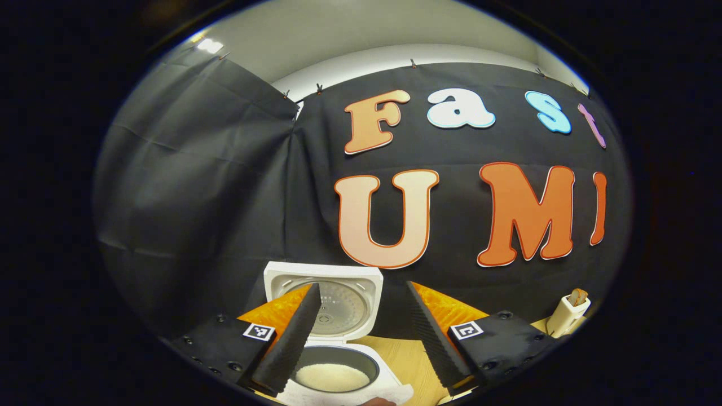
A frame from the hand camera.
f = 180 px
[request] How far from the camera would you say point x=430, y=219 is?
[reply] Along the camera's viewing axis, point x=430, y=219 is 0.439 m out.
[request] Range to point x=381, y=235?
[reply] Seen from the camera, point x=381, y=235 lies at a depth of 0.507 m.
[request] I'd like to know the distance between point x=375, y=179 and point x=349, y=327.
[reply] Going straight from point x=375, y=179 to point x=349, y=327 covers 0.473 m.
